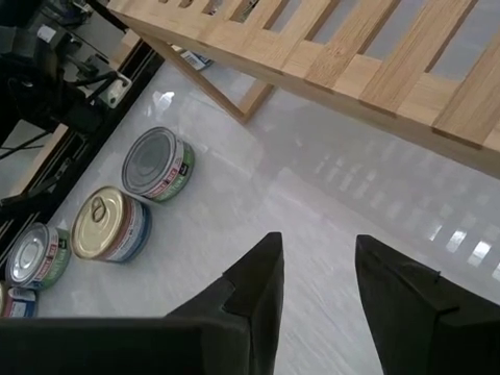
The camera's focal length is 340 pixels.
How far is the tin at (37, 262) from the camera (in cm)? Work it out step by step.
Physical size ~ 7.9 cm
Edges: (30, 287), (48, 226)
Size in the image = sqrt((48 - 30)**2 + (287 - 226)**2) = 64 px
Depth = focal length * physical size / size in the image = 340 * 7.9 / 64 = 42.0 cm
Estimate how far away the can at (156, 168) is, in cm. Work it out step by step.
Physical size ~ 7.8 cm
Edges: (143, 196), (174, 135)
Size in the image = sqrt((174 - 143)**2 + (196 - 135)**2) = 68 px
Depth = focal length * physical size / size in the image = 340 * 7.8 / 68 = 39.0 cm
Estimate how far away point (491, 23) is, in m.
0.287
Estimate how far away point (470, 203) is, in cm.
24.3
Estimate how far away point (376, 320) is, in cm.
8.8
